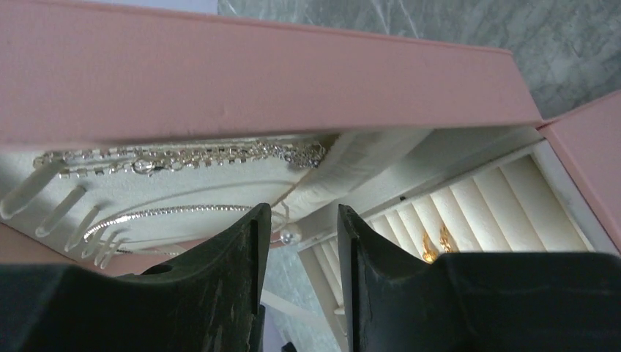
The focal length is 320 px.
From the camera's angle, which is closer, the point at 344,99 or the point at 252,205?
the point at 344,99

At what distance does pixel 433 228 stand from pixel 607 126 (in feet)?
0.28

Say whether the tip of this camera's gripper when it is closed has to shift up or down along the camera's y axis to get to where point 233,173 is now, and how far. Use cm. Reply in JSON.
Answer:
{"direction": "up", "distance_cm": 1.9}

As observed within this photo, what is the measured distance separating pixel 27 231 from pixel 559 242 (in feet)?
0.70

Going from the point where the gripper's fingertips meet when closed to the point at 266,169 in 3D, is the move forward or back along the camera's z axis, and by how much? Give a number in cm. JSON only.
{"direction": "back", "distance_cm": 2.5}

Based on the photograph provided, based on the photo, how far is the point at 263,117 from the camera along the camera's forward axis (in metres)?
0.07

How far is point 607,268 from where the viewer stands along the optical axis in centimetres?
3.4

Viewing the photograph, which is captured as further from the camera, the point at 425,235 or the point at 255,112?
the point at 425,235

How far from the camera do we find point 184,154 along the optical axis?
10.0cm

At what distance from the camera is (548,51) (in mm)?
162

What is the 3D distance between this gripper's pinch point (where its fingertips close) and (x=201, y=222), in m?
0.07

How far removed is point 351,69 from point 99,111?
56 millimetres

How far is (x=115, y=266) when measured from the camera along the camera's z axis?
207 millimetres

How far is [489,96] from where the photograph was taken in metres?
0.10

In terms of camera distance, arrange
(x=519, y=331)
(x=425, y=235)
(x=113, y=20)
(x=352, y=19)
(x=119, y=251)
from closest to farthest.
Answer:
(x=519, y=331), (x=113, y=20), (x=425, y=235), (x=119, y=251), (x=352, y=19)

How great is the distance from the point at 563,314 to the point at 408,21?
232 mm

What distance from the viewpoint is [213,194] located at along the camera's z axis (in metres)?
0.14

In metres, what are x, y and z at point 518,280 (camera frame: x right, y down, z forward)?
(0.021, 0.011, 0.033)

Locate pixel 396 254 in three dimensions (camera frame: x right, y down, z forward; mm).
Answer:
(22, 22, 88)

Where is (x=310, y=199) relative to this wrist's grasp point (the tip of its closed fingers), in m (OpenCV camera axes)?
(0.003, -0.006, 0.016)

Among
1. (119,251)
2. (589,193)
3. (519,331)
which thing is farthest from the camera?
(119,251)

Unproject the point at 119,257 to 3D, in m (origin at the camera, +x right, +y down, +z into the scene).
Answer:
(-0.131, 0.055, 0.209)

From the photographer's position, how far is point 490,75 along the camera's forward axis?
10.6 cm

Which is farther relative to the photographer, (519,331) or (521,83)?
(521,83)

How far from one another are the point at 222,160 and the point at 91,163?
0.04m

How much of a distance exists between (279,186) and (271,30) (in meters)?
0.08

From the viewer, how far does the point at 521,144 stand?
11.5cm
